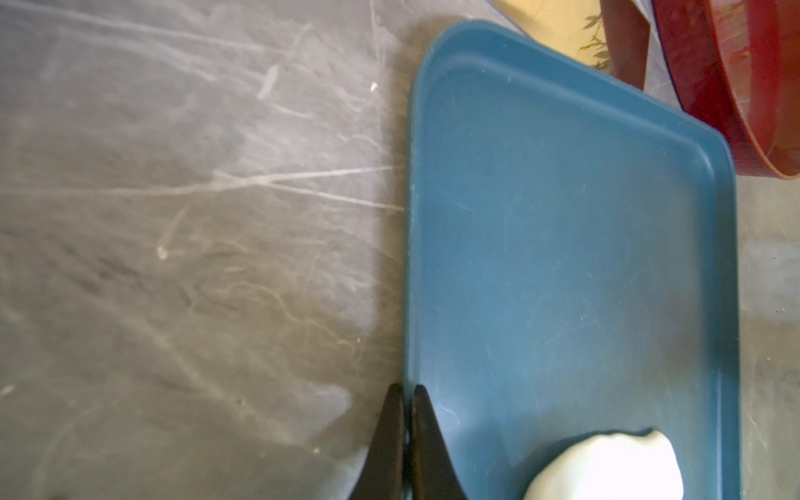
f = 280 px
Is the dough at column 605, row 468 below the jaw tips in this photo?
Yes.
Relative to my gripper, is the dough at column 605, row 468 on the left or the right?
Aligning the TCP with the dough at column 605, row 468 requires a shift to the right.
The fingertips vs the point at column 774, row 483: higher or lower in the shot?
The fingertips are higher in the shot.
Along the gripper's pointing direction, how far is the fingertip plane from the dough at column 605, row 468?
The fingertips would draw even with the dough at column 605, row 468 after a forward move of 1.1 cm.
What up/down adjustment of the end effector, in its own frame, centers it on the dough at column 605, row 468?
The TCP, moving up or down in the gripper frame to center on the dough at column 605, row 468, needs to go 6.3 cm down.
